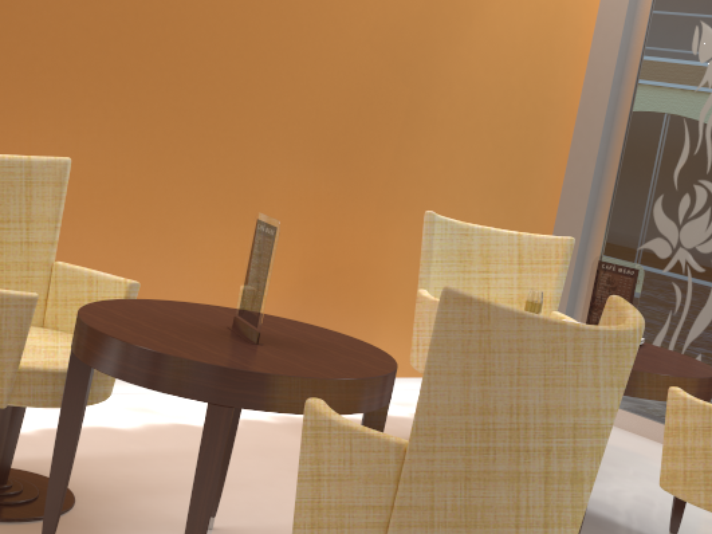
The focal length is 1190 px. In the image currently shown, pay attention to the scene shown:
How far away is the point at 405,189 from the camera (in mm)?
5923

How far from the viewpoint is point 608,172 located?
21.7 feet

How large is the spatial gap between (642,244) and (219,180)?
252cm

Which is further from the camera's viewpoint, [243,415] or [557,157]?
[557,157]

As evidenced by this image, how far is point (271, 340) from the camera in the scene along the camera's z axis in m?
3.34

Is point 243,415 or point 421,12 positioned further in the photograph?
point 421,12

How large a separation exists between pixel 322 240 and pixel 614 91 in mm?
2059

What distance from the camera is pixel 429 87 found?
19.3 ft

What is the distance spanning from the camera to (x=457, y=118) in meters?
6.07

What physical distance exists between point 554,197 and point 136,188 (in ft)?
8.94

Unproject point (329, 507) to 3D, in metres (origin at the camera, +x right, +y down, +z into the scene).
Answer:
(-0.05, 0.51, 2.62)

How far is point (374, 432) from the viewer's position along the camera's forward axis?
254cm

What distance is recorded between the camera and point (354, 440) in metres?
2.56

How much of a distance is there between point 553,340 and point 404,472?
41cm

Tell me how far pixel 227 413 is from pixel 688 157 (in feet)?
13.3

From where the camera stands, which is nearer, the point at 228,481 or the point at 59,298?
the point at 59,298

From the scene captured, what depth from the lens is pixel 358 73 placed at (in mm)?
5555

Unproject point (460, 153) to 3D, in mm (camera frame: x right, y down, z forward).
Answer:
(543, -588, 6136)

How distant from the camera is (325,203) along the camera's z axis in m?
5.60

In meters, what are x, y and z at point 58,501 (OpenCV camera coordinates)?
(-0.79, 0.62, 3.33)

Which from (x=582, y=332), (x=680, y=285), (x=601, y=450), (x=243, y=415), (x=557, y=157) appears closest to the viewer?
(x=582, y=332)

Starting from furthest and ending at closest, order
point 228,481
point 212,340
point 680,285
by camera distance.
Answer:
point 680,285
point 228,481
point 212,340

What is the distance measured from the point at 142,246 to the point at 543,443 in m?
2.83
